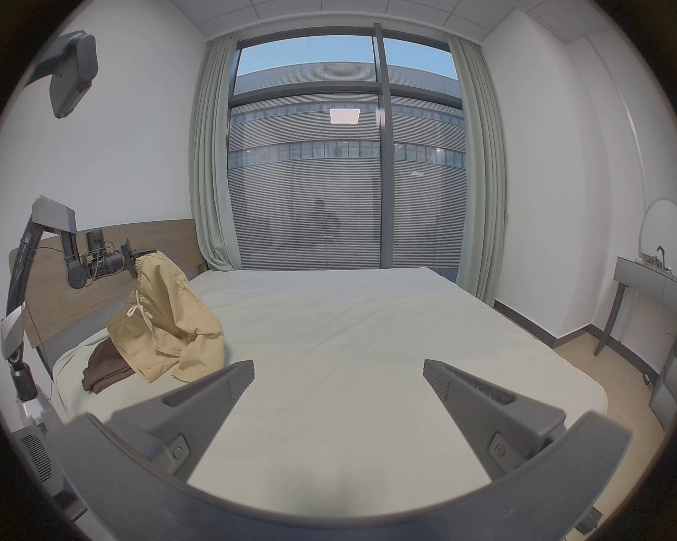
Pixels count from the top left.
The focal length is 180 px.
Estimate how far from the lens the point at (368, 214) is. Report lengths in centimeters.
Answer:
Estimated at 152.5 centimeters.
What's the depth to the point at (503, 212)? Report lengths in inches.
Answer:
47.6 inches or so.
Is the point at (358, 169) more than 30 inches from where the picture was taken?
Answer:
Yep
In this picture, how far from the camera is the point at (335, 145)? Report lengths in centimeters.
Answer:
Approximately 136.2 centimeters.
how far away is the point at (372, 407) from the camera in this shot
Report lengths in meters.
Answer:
That's 0.346 meters.
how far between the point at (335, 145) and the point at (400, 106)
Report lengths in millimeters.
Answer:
That's roughly 679 millimeters.
